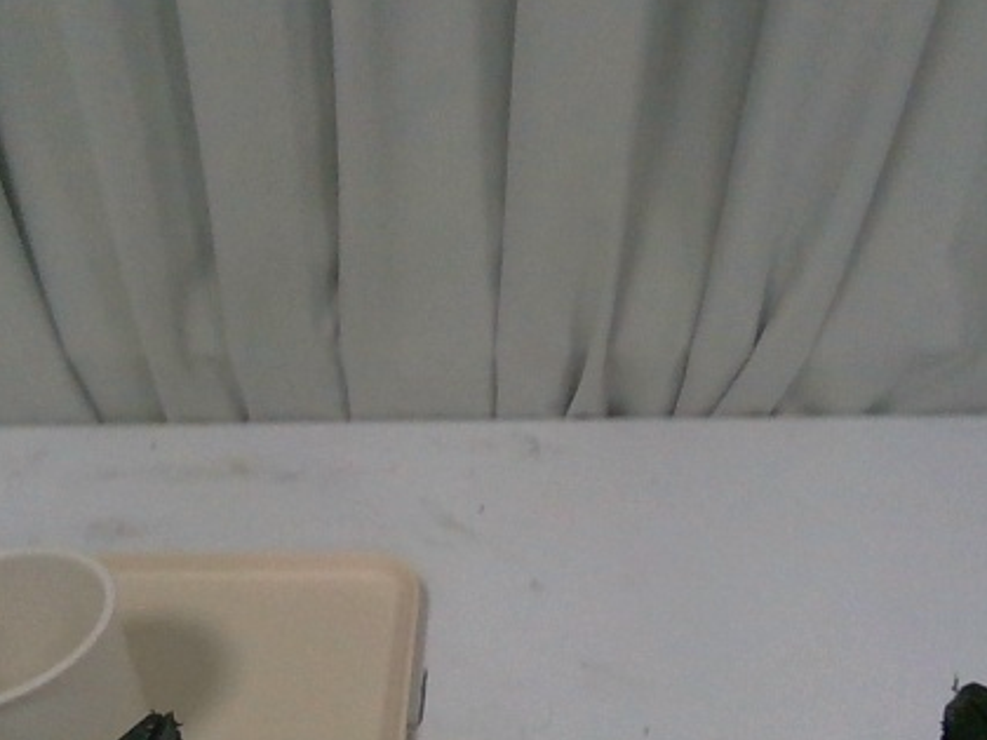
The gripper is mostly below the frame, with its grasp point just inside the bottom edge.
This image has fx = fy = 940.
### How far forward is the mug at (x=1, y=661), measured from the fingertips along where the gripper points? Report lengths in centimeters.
24.9 centimetres.

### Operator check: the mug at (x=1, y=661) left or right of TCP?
Left.

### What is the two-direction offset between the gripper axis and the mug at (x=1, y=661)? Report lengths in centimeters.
Left 20.8 centimetres and down 19.7 centimetres.

